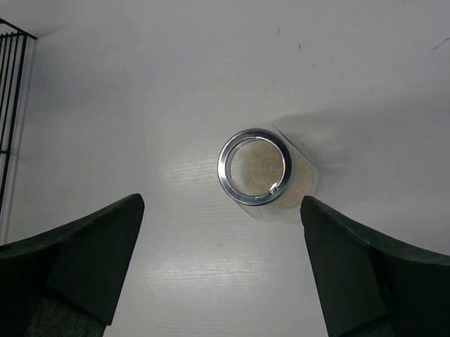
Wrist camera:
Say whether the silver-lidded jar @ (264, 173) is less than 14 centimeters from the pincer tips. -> Yes
